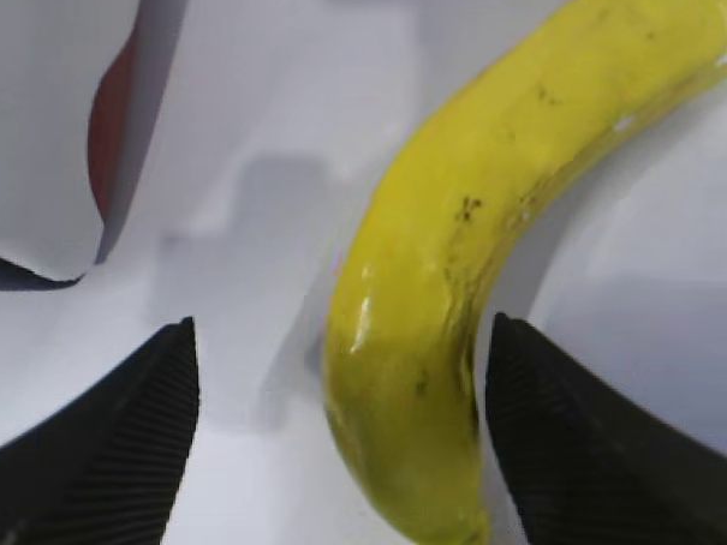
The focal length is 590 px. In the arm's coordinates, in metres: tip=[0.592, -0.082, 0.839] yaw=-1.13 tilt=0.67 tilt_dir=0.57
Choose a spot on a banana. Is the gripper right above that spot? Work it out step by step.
Banana: pixel (463, 281)
Where the gripper would land: (339, 357)
Gap right in the image ≈ 0.026 m
Gap up in the image ≈ 0.014 m
Image right, in the arm's axes = (cos(yaw), sin(yaw)) = (cos(-1.13), sin(-1.13)) = (0.427, -0.904)
Image up, in the arm's axes = (-sin(yaw), cos(yaw)) = (0.904, 0.427)
Move = gap right × image right + gap up × image up = 0.026 × (0.427, -0.904) + 0.014 × (0.904, 0.427) = (0.024, -0.018) m
New position = tip + move = (0.592, -0.082) + (0.024, -0.018) = (0.616, -0.100) m
Length of the move = √(0.024² + (-0.018)²) = 0.030 m
Lined up (within 0.02 m)? 0.030 ≥ 0.02, so no
